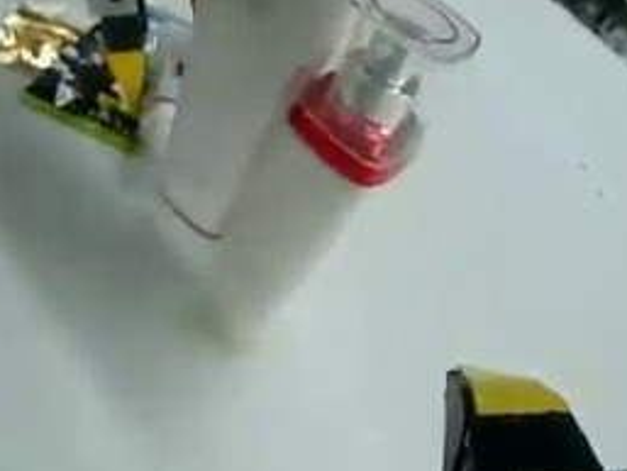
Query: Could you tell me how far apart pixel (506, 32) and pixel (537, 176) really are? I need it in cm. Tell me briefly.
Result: Approximately 30.3 centimeters.
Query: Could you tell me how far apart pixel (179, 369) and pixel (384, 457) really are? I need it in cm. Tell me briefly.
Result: Approximately 10.9 centimeters.
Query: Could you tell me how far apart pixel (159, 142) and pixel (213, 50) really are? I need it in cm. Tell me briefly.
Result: Approximately 12.1 centimeters.
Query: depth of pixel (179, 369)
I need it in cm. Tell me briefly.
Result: Depth: 22.2 centimeters.
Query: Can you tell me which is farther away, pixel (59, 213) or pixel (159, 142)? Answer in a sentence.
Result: That's pixel (159, 142).
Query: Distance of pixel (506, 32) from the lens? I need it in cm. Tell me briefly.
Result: Close to 64.4 centimeters.
